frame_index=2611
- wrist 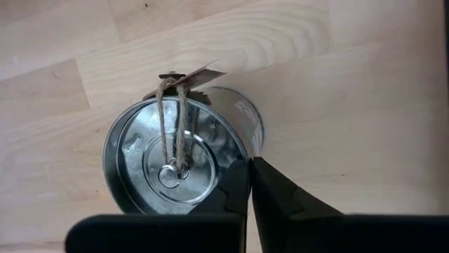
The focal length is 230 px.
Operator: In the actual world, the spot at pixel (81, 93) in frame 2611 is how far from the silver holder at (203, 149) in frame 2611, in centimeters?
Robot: 15.5 cm
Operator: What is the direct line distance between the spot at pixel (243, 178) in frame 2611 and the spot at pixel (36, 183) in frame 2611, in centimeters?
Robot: 24.9 cm
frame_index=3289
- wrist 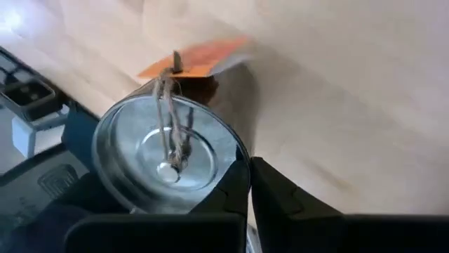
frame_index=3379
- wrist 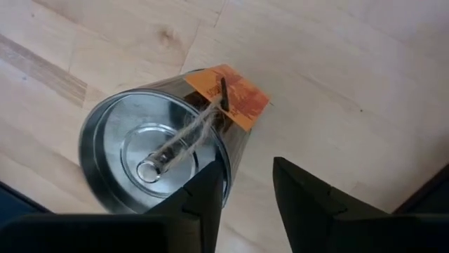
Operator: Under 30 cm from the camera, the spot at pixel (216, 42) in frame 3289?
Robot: yes
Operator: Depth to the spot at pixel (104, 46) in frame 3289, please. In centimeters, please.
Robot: 16.7 cm
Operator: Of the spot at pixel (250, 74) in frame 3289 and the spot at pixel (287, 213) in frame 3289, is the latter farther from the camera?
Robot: no
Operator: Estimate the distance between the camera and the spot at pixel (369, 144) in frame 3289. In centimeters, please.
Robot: 13.0 cm
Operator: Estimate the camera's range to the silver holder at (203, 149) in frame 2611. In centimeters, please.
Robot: 10.2 cm
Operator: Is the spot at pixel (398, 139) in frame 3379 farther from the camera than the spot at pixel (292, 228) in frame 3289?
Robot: yes
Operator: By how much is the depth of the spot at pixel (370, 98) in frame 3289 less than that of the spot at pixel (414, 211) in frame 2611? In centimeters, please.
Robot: 4.4 cm
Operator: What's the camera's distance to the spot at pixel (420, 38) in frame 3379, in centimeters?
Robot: 13.7 cm
